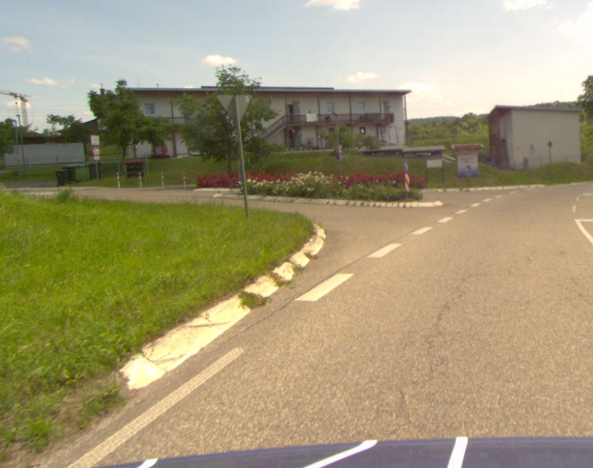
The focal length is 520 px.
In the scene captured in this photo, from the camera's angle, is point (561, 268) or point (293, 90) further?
point (293, 90)

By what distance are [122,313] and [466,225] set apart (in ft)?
35.3

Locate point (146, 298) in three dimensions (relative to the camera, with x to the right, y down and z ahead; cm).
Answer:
(-148, 67, 662)

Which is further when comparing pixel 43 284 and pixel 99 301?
pixel 43 284

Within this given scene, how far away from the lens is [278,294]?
7288 mm

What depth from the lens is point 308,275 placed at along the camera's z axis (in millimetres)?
8551

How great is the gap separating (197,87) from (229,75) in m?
20.5

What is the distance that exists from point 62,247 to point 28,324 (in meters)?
4.12

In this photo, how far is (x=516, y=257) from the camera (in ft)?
28.3

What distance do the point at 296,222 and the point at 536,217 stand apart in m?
7.55

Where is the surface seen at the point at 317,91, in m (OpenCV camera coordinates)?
(2.67, -15.62, 58.14)

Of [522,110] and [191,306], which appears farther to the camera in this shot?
[522,110]

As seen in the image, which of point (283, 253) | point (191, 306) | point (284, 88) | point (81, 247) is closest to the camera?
point (191, 306)

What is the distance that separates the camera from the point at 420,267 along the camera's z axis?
8540 mm

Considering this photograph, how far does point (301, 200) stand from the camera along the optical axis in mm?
23812

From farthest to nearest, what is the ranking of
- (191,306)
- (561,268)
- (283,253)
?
(283,253) → (561,268) → (191,306)

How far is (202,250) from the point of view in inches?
429

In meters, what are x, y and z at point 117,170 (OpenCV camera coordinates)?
(-12.76, -5.22, 46.60)

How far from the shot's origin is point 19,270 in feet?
27.1

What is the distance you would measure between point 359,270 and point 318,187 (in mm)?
15260

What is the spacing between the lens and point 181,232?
43.4 ft

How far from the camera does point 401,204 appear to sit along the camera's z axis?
20.6 metres

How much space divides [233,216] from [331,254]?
6.09 metres
